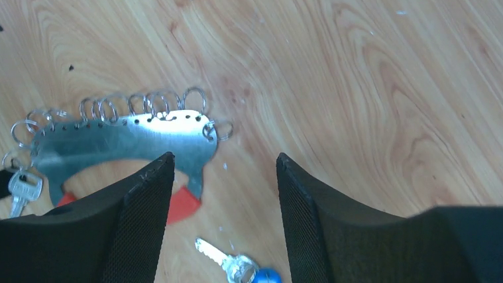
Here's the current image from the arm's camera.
Give the distance from the end effector fingertips to the small blue-headed key. Report lengths in millimetres. Tell me briefly. -> From the fingertips, the distance to the small blue-headed key comes to 112 mm.
How far are you from the red grip at column 185, row 203? Measure from the fingertips. Report lengths in millimetres. Tell me briefly. -> The red grip at column 185, row 203 lies roughly 86 mm from the fingertips.
